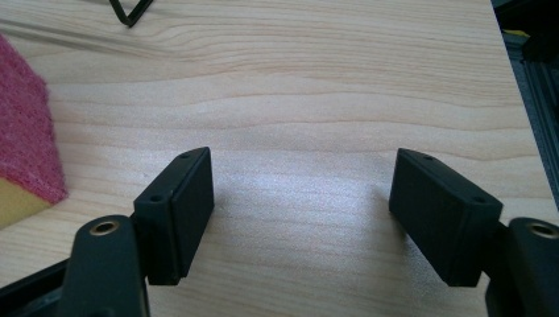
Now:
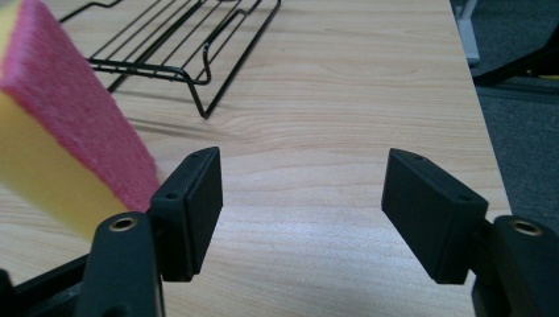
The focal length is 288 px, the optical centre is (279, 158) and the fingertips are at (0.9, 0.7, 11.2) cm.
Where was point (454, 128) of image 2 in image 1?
[467, 52]
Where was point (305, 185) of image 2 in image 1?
[270, 121]
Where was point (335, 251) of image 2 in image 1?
[312, 214]
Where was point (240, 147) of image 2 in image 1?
[179, 67]
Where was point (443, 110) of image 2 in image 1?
[454, 29]
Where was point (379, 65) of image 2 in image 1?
out of view
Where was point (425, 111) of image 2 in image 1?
[431, 29]
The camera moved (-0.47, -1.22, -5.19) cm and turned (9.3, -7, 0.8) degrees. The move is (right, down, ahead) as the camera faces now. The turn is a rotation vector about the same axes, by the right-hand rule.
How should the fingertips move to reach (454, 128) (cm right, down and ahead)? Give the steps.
In image 1: (467, 52)
Lens distortion: small
Corrected for the turn = (467, 52) rotated by (-9.3, 7, -0.8) degrees = (510, 93)
Parallax in x = 510 - 454 = 56 px
Pixels from centre = 510 - 279 = 231 px
Depth = (focal length * move right - pixels from centre * move ahead) / parallax = (288 * (-0.47) - 231 * (-5.19)) / 56 = (-135.36 - (-1198.89)) / 56 = 1063.53 / 56 = 19.0 cm
Right of the camera = (x - centre x) * depth / focal length = (454 - 279) * 19.0 / 288 = 11.5 cm
Down from the camera = (y - centre y) * depth / focal length = (128 - 158) * 19.0 / 288 = -2.0 cm
From the fingertips = (right, down, depth) - fingertips = (11.5, -2.0, 19.0) - (0.9, 0.7, 11.2) = (10.6, -2.7, 7.8) cm
Between the fingers? no
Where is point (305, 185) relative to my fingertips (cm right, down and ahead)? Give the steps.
In image 1: (270, 121)
Lens distortion: small
Corrected for the turn = (270, 121) rotated by (-9.3, 7, -0.8) degrees = (305, 168)
Parallax in y = 168 - 185 = -17 px
Pixels from centre = 168 - 158 = 10 px
Depth = (focal length * move down - pixels from centre * move ahead) / parallax = (288 * (-1.22) - 10 * (-5.19)) / (-17) = (-351.36 - (-51.9)) / (-17) = -299.46 / (-17) = 17.6 cm
Right of the camera = (x - centre x) * depth / focal length = (305 - 279) * 17.6 / 288 = 1.6 cm
Down from the camera = (y - centre y) * depth / focal length = (185 - 158) * 17.6 / 288 = 1.7 cm
From the fingertips = (right, down, depth) - fingertips = (1.6, 1.7, 17.6) - (0.9, 0.7, 11.2) = (0.7, 1.0, 6.4) cm
Between the fingers? no
